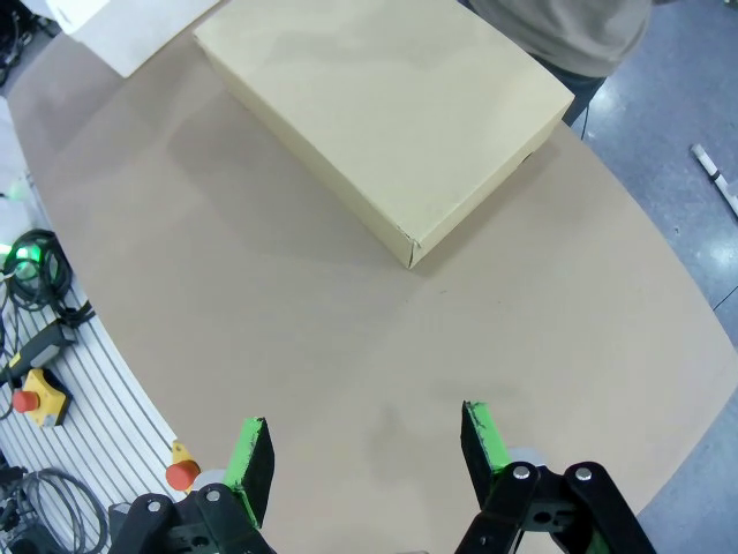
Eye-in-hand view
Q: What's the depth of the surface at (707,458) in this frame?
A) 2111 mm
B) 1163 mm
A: B) 1163 mm
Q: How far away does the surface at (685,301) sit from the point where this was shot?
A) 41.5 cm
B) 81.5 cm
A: A) 41.5 cm
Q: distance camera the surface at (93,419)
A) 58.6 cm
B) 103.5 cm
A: A) 58.6 cm
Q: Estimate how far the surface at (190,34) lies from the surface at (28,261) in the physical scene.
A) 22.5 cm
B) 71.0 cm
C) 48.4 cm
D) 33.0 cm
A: C) 48.4 cm
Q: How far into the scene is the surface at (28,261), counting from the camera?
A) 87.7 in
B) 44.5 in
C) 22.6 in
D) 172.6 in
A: C) 22.6 in
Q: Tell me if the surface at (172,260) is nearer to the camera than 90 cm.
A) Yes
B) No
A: A) Yes
